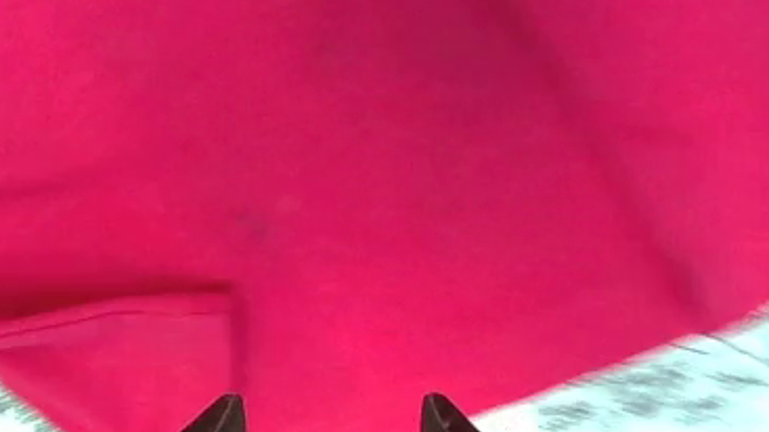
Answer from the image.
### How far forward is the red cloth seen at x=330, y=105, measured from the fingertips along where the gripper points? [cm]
9.5

